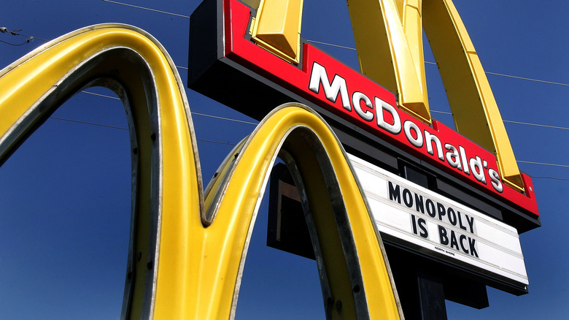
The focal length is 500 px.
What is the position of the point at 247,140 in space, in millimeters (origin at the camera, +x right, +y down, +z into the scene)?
(-232, -122, 3162)

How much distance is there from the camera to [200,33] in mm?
4945

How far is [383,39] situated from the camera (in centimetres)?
675

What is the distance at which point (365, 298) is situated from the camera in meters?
3.30

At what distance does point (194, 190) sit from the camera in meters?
2.67

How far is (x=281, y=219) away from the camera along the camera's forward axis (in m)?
4.99

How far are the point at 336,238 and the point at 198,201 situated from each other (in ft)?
4.23

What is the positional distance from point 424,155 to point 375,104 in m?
0.96

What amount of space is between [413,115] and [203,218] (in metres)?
4.48

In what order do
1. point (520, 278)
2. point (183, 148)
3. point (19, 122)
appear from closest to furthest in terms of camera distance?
point (19, 122), point (183, 148), point (520, 278)

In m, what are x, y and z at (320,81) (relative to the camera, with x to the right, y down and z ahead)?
(0.39, -0.84, 5.36)

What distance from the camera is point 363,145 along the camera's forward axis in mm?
5688

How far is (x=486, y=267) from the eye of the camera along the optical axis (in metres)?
6.15

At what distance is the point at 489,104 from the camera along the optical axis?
8156 mm

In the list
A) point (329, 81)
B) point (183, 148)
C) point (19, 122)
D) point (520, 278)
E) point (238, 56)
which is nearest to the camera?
point (19, 122)

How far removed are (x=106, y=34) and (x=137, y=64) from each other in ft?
0.82

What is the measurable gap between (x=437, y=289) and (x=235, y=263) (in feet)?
11.4

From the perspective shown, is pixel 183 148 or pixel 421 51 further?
pixel 421 51

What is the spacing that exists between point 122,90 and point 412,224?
3642 millimetres

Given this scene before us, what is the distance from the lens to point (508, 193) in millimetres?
7430

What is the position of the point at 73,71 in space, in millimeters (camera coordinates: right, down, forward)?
(-1022, -429, 2426)

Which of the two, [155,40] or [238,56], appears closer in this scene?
[155,40]

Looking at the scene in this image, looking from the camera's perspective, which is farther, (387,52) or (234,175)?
(387,52)
